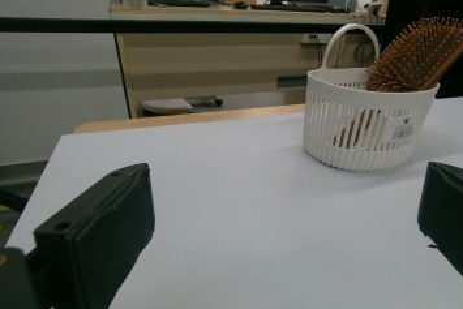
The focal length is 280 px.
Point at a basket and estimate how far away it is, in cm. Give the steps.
Location: (363, 123)
Edge pixels: (308, 79), (420, 126)
Span in pixels = √((420 − 308)² + (126 − 79)²) = 121 px
Physical span ≈ 14.0 cm
Distance from the camera = focal length × physical span ÷ span in pixels = 280 × 14.0 ÷ 121 = 32.4 cm
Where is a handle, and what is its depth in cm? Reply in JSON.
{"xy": [351, 26], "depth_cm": 35.6}
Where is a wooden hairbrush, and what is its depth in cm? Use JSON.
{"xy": [414, 61], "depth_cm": 34.7}
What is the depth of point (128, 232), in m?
0.074
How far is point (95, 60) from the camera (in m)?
1.223
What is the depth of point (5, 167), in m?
1.277
